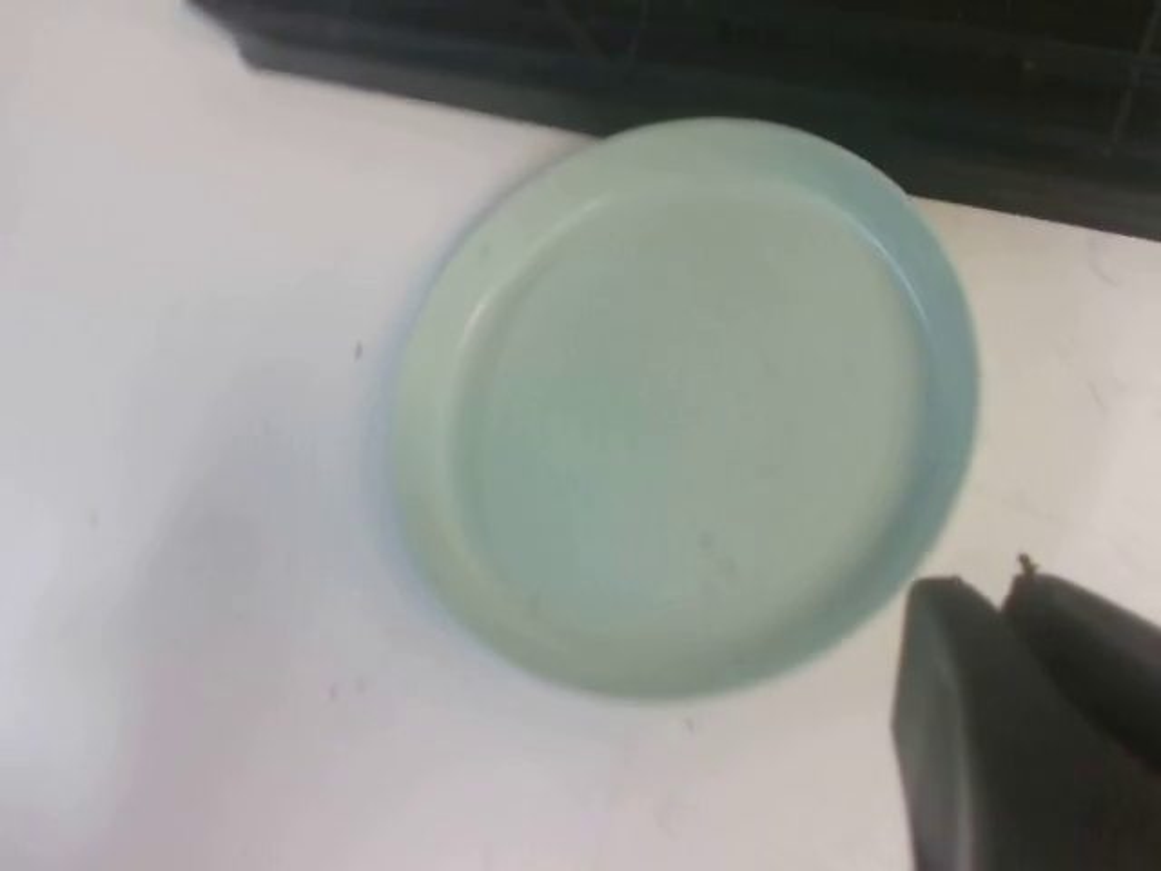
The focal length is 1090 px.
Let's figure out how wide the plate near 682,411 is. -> Roughly 19.9 cm
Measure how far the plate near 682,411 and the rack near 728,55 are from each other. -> Roughly 11.2 cm
